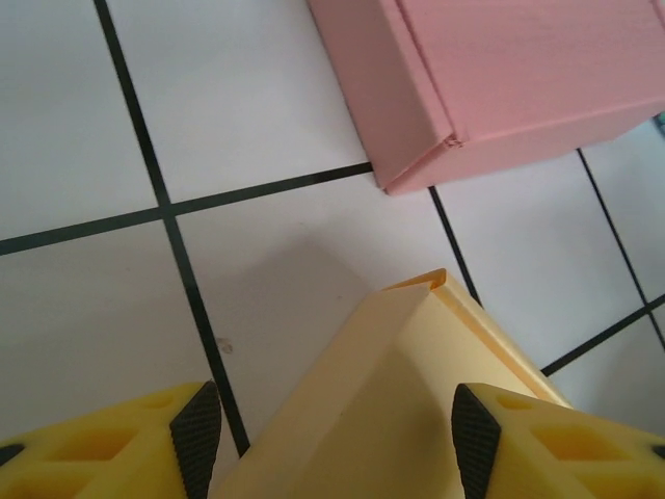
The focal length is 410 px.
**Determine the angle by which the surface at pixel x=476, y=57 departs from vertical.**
89 degrees.

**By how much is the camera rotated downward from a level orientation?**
64 degrees.

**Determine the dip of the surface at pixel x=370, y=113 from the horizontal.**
87 degrees.

